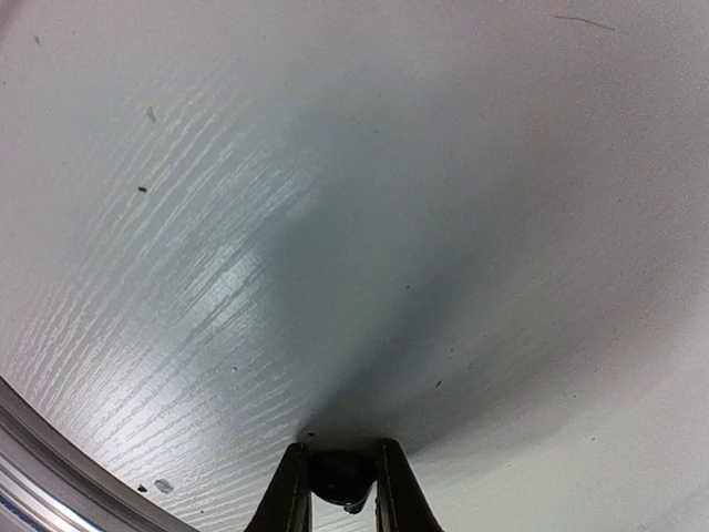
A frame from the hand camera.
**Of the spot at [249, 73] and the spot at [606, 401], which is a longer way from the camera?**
The spot at [606, 401]

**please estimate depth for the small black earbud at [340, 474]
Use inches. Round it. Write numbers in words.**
Four inches

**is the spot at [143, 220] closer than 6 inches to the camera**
Yep

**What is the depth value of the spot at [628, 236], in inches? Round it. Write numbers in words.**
Three inches

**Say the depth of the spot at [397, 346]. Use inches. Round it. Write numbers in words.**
Three inches

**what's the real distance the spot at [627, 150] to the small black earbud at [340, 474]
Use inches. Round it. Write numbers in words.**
Four inches

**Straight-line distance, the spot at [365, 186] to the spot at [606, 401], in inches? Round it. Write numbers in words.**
Four inches

